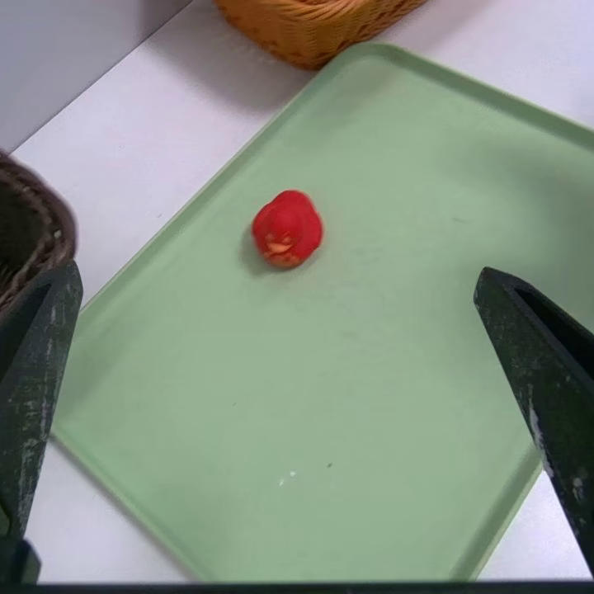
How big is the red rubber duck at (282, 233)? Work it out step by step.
True size ≈ 4.5 cm
Edge pixels: (260, 253), (314, 208)
Size in pixels = √((314 − 260)² + (253 − 208)²) = 70 px
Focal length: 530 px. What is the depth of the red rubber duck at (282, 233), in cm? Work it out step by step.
Distance = focal length × true size / size in pixels = 530 × 4.5 / 70 = 34.1 cm
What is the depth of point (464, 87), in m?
0.397
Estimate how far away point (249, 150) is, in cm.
39.1
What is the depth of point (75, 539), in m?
0.293
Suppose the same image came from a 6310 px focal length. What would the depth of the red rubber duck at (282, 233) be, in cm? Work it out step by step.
Distance = focal length × true size / size in pixels = 6310 × 4.5 / 70 = 405.6 cm
